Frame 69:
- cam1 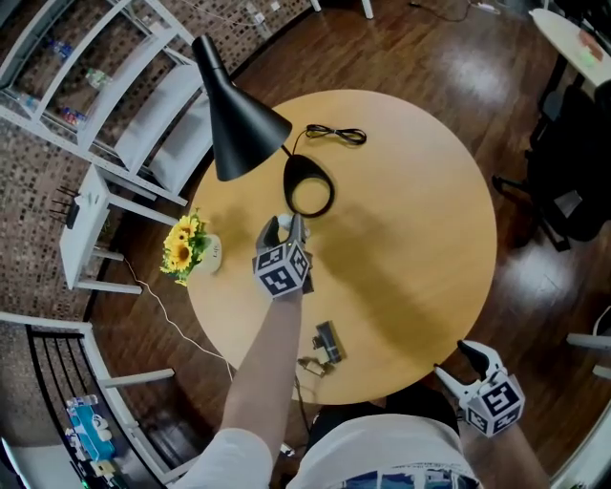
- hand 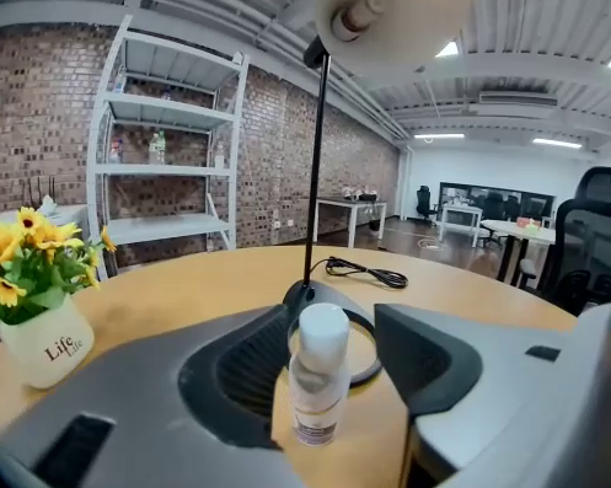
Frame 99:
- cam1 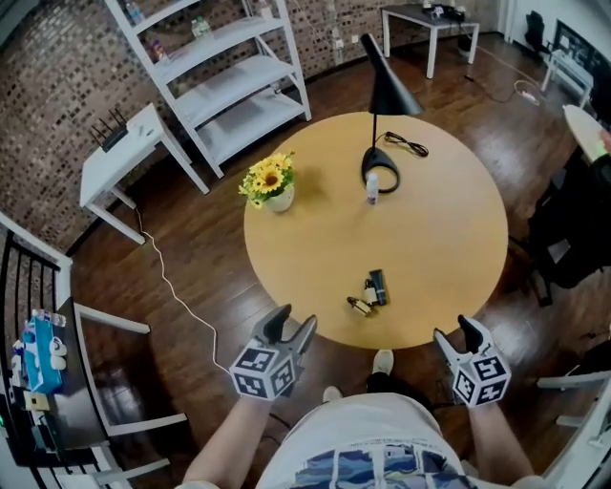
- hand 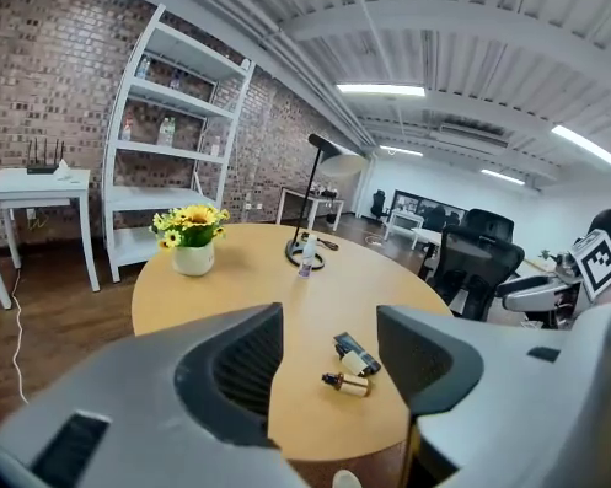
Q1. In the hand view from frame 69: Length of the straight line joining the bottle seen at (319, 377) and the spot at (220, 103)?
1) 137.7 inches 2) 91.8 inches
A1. 2

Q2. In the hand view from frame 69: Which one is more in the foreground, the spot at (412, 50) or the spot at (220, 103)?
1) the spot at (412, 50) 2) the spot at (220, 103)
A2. 1

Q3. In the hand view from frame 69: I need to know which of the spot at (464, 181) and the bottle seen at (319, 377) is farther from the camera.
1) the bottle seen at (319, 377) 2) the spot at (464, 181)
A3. 2

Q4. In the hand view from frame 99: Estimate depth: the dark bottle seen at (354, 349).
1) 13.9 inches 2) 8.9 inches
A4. 1

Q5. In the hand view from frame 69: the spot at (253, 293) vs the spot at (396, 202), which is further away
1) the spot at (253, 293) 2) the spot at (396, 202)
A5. 2

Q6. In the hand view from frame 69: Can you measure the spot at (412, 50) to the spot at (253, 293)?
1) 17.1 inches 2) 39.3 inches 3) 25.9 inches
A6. 1

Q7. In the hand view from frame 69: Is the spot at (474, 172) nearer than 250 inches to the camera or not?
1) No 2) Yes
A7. 2

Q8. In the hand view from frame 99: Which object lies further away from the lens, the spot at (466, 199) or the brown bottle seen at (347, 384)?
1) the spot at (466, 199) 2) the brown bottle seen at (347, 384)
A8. 1

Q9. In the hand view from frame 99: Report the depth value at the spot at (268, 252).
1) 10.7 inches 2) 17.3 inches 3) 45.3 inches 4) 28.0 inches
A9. 4

